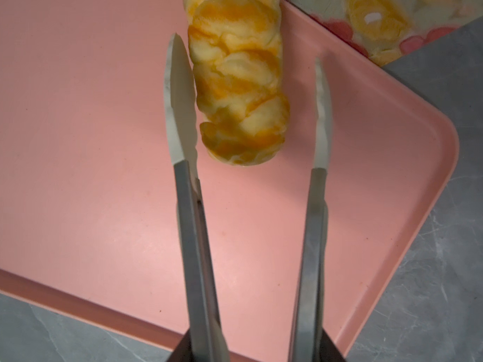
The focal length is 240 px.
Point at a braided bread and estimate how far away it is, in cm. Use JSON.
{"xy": [235, 28], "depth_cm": 13.1}
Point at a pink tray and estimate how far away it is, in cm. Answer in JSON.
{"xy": [39, 188], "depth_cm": 17.8}
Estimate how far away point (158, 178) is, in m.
0.186
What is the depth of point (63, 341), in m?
0.208
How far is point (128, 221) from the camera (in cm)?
19.0
